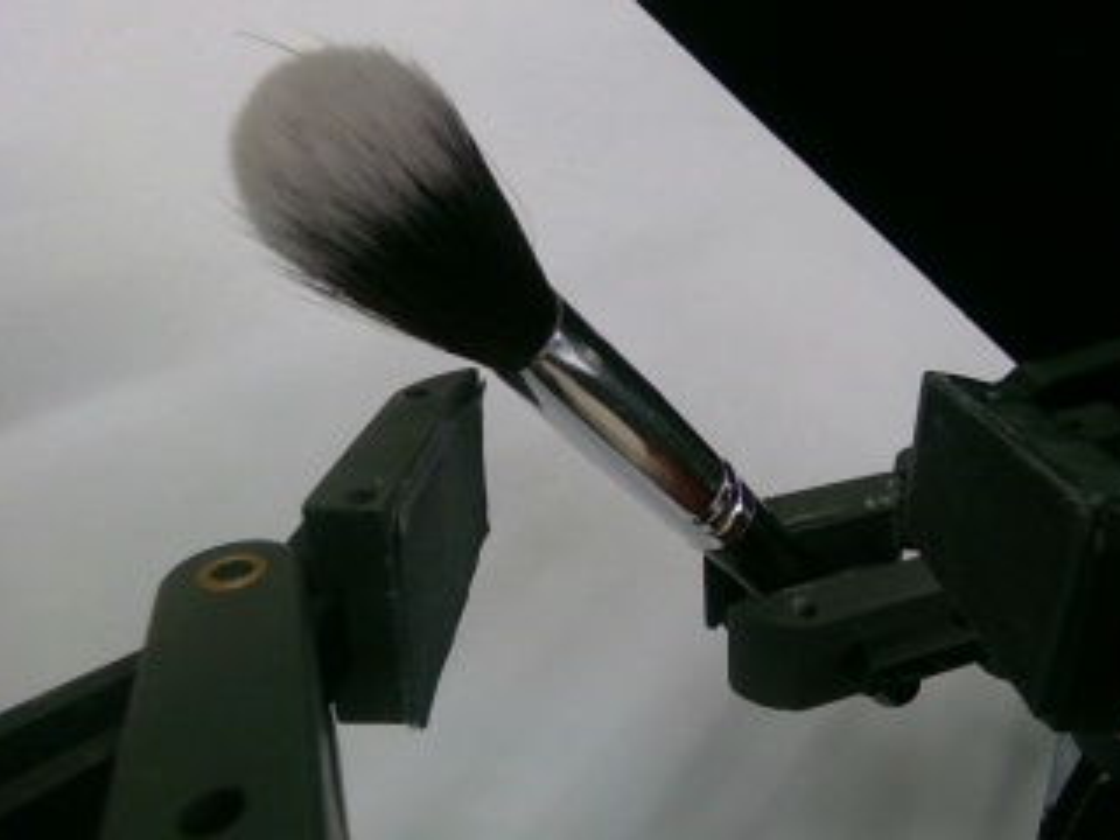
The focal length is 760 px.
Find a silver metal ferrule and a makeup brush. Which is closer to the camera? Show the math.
Silver metal ferrule: pixel (589, 393), depth: about 9.5 cm
Makeup brush: pixel (372, 197), depth: about 7.3 cm
Compare the depths: 7.3 < 9.5
Answer: makeup brush
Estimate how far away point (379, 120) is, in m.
0.07
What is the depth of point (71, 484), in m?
0.18
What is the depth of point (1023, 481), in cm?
7.9
